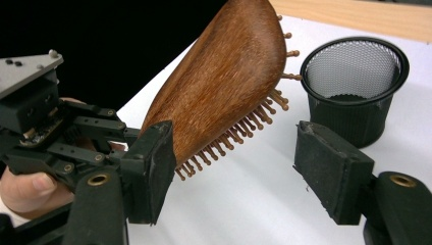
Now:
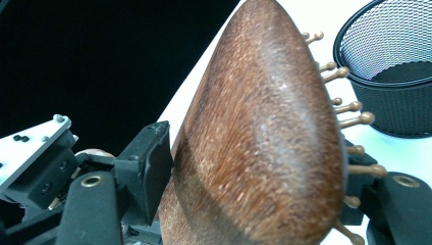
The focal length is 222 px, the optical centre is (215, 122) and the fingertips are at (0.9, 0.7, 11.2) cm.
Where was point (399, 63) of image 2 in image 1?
[345, 93]
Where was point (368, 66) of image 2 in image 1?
[323, 90]
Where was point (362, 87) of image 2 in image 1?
[317, 100]
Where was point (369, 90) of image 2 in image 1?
[321, 104]
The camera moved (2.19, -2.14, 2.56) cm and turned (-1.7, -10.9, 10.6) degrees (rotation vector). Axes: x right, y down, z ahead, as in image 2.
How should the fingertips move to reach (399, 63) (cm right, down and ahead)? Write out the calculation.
Match in image 1: (345, 93)
Lens distortion: small
With the camera's turn undone = (345, 93) rotated by (1.7, 10.9, -10.6) degrees = (401, 50)
Disparity in y = 50 − 63 = -13 px
Pixels from centre = 50 − 122 = -72 px
Depth = (focal length × move down − pixels from centre × move ahead) / disparity = (222 × (-2.14) − (-72) × 2.56) / (-13) = (-475.08 − (-184.32)) / (-13) = -290.76 / (-13) = 22.4 cm
Right of the camera ≈ 18.8 cm
Down from the camera ≈ -5.9 cm
Offset = (right, down, depth) − fingertips = (18.8, -5.9, 22.4) − (0.9, 0.7, 11.2) = (17.9, -6.6, 11.2) cm
Would the fingertips close on that exact spot? no
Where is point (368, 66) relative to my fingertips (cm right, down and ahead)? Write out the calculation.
Match in image 1: (323, 90)
Lens distortion: small
With the camera's turn undone = (323, 90) rotated by (1.7, 10.9, -10.6) degrees = (372, 53)
Disparity in y = 53 − 66 = -13 px
Pixels from centre = 53 − 122 = -69 px
Depth = (focal length × move down − pixels from centre × move ahead) / disparity = (222 × (-2.14) − (-69) × 2.56) / (-13) = (-475.08 − (-176.64)) / (-13) = -298.44 / (-13) = 23.0 cm
Right of the camera = (x − centre x) × depth / focal length = (368 − 215) × 23.0 / 222 = 15.9 cm
Down from the camera = (y − centre y) × depth / focal length = (66 − 122) × 23.0 / 222 = -5.8 cm
Offset = (right, down, depth) − fingertips = (15.9, -5.8, 23.0) − (0.9, 0.7, 11.2) = (15.0, -6.5, 11.8) cm
Would the fingertips close on that exact spot? no
